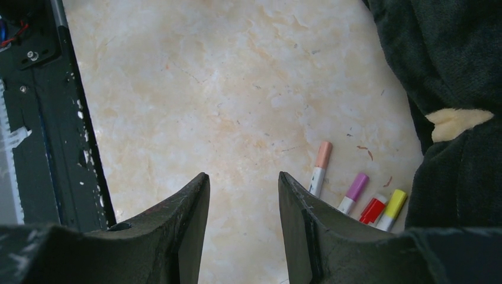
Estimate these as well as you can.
### tcp to the small brown pen cap near (327, 146) along the approach axis, how far
a) 10.0 centimetres b) 2.2 centimetres c) 21.1 centimetres d) 4.7 centimetres
a)

### How far ahead, along the approach direction, is the yellow cap near (398, 198) from the gripper fingers?
a) 2.8 centimetres b) 4.5 centimetres c) 7.2 centimetres d) 1.8 centimetres
b)

### Along the tool's pointing axis, how far past the tip is the pink cap near (361, 180)?
a) 23.3 centimetres b) 12.3 centimetres c) 3.4 centimetres d) 6.5 centimetres
d)

### The gripper needs to line up with the small brown pen cap near (327, 146); what side-to-side move does that take?
a) right 8.8 centimetres b) left 8.8 centimetres
a)

### To center the gripper on the pink cap near (361, 180), go left or right?
a) right b) left
a)

